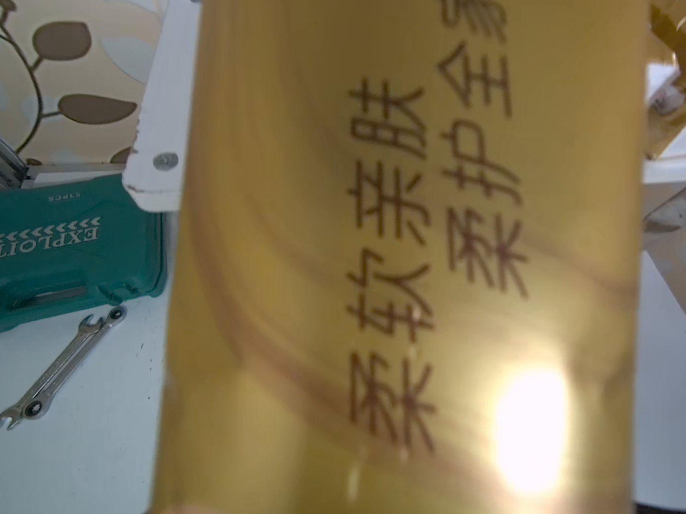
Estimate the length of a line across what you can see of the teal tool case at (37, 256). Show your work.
Real span: about 18.1 cm
Opposite edges: (29, 189), (45, 317)
Span in pixels = sqrt((45 - 29)^2 + (317 - 189)^2) = 129 px
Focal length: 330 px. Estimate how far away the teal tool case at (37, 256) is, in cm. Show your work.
Depth = focal length * real span / span in pixels = 330 * 18.1 / 129 = 46.3 cm
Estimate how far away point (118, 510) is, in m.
0.360
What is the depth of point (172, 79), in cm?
20.7
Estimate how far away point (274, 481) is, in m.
0.053
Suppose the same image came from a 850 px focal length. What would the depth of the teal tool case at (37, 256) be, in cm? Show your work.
Depth = focal length * real span / span in pixels = 850 * 18.1 / 129 = 119.3 cm
